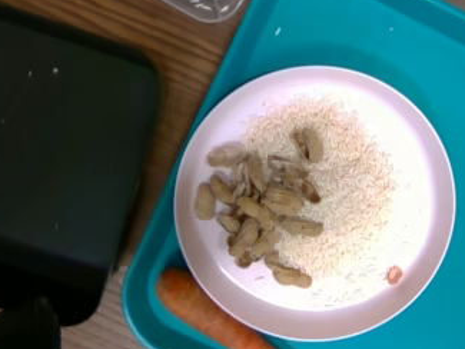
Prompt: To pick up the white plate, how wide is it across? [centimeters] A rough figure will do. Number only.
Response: 19

